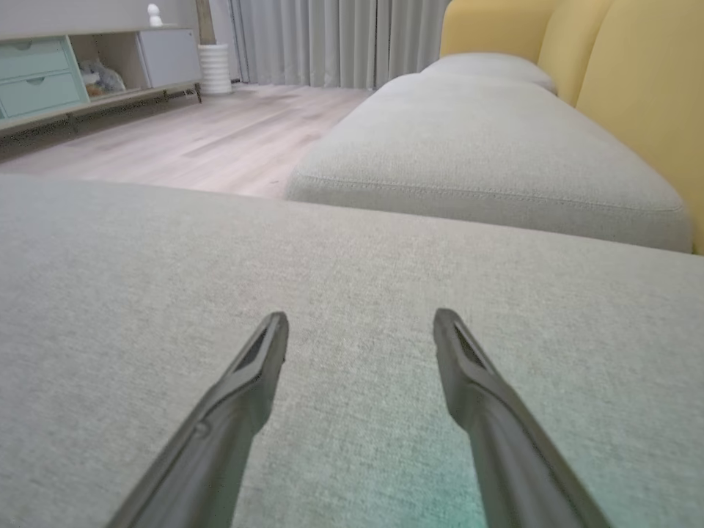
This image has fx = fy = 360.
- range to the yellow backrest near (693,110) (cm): 54.2
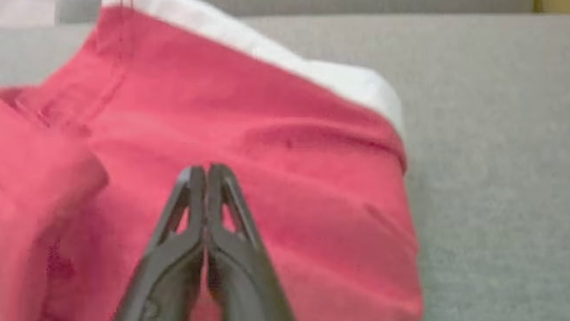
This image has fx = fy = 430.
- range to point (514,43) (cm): 29.3
